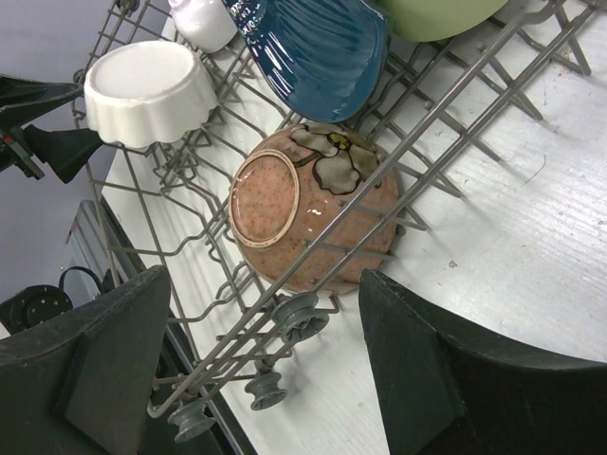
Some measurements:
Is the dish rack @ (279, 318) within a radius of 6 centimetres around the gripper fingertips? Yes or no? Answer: no
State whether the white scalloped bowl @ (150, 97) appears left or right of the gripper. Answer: left
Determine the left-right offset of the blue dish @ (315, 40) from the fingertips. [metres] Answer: 0.034 metres right
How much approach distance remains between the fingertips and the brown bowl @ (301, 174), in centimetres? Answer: 10.4 centimetres
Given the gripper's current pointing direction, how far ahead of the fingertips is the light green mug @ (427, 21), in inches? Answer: 6.7 inches
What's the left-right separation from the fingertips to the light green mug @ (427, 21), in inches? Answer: 3.8 inches right
